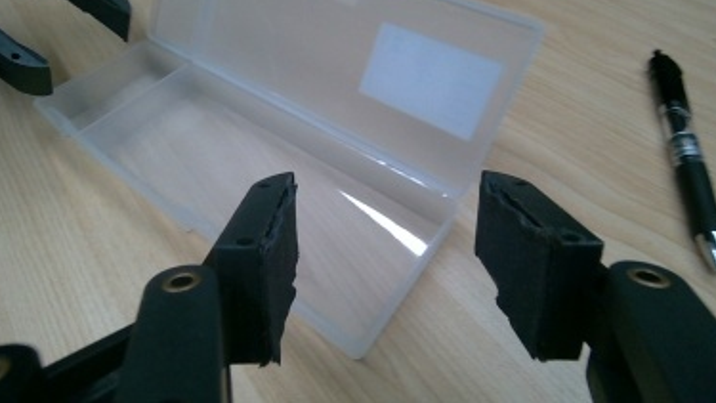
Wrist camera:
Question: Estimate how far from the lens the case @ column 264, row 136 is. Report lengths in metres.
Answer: It's 0.221 m away.

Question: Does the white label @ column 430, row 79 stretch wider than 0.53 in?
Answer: Yes.

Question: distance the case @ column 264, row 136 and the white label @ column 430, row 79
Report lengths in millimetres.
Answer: It comes to 95 mm.

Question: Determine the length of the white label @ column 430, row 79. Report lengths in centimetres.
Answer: That's around 5.3 cm.

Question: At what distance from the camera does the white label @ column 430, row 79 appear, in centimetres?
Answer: Close to 17.1 cm.

